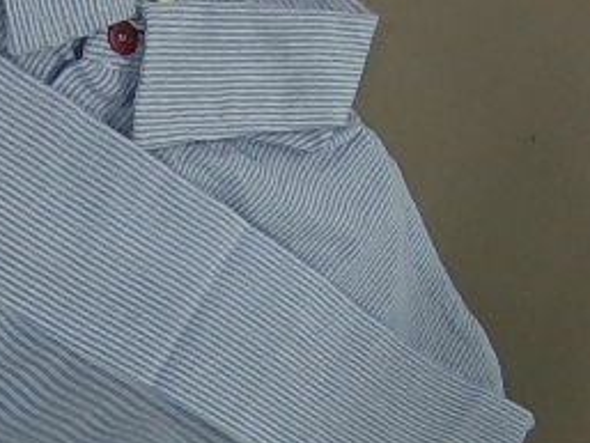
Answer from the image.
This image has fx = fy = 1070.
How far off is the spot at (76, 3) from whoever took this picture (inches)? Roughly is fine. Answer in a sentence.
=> The camera sees the spot at (76, 3) at a depth of 14 inches.
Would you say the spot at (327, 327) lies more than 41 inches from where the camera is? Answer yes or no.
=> no
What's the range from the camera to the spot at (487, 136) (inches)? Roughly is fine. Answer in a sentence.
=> From the viewpoint of this photo, the spot at (487, 136) is 20 inches away.
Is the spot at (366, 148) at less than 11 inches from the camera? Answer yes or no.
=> no
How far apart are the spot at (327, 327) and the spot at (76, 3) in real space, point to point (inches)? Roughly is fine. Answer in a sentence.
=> The Euclidean distance from the spot at (327, 327) to the spot at (76, 3) measures 6 inches.
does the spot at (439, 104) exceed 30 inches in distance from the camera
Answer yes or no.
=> no
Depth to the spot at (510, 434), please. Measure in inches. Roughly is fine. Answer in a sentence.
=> The spot at (510, 434) appears at a camera distance of 19 inches.
